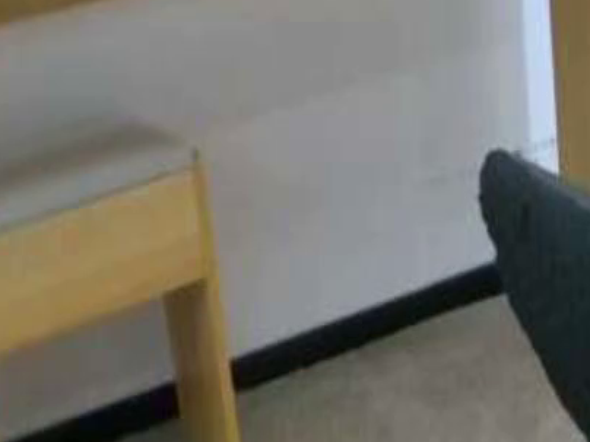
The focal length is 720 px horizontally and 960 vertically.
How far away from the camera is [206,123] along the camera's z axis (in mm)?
1192

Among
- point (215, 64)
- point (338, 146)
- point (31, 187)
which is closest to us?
point (31, 187)

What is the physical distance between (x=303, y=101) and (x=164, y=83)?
0.822ft

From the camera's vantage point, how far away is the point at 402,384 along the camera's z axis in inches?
49.44

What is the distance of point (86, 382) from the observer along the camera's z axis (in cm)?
117.5

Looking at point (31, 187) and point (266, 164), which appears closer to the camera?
point (31, 187)

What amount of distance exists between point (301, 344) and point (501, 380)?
1.075ft

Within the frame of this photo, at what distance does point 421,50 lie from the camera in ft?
4.416

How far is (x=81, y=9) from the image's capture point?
1067 millimetres

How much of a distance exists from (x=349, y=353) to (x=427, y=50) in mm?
435

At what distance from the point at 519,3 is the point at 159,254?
82.8 cm

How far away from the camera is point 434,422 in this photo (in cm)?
116.4

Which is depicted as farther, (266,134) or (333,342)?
(333,342)

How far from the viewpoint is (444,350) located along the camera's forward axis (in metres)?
1.335

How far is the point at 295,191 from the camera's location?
4.217ft

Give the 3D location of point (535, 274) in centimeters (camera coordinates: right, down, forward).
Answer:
(4.1, 0.7, 13.8)

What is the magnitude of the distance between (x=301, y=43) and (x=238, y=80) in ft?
0.401

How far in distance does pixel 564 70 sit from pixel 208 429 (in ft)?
2.514

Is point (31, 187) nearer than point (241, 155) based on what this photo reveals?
Yes

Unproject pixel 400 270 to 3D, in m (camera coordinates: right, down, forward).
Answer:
(0.188, 0.067, 1.408)

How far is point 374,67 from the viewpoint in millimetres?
1311

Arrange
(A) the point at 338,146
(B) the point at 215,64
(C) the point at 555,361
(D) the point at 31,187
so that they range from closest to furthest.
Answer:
(C) the point at 555,361 → (D) the point at 31,187 → (B) the point at 215,64 → (A) the point at 338,146

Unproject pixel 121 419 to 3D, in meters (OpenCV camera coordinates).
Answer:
(-0.295, 0.254, 1.204)
